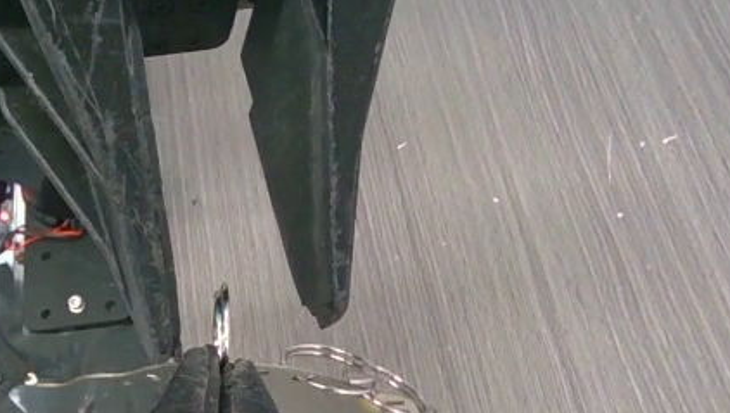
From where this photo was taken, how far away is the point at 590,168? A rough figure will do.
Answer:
approx. 503 mm
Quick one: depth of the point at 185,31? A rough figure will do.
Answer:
approx. 182 mm
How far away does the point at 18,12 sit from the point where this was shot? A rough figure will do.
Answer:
approx. 151 mm
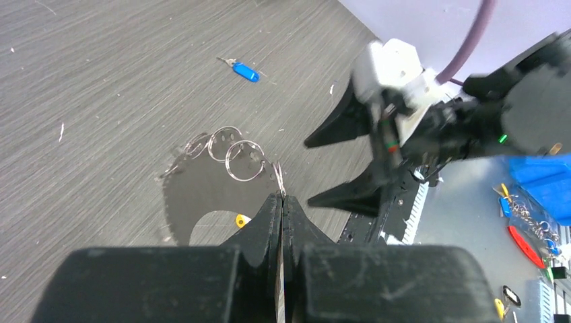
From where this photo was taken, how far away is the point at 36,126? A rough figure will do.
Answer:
approx. 332 mm
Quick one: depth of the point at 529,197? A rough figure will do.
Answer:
approx. 751 mm
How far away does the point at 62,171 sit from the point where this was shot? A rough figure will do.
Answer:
approx. 325 mm
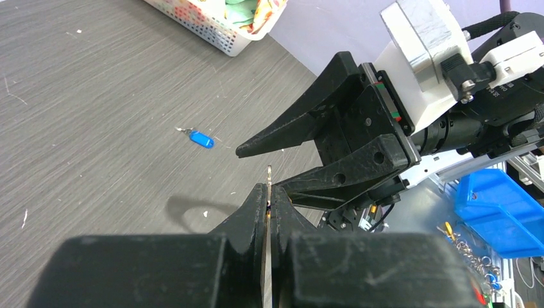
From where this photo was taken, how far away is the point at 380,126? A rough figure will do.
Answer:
approx. 181 mm
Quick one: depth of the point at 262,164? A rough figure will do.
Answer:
approx. 573 mm
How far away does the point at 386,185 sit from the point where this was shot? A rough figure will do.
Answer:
approx. 511 mm
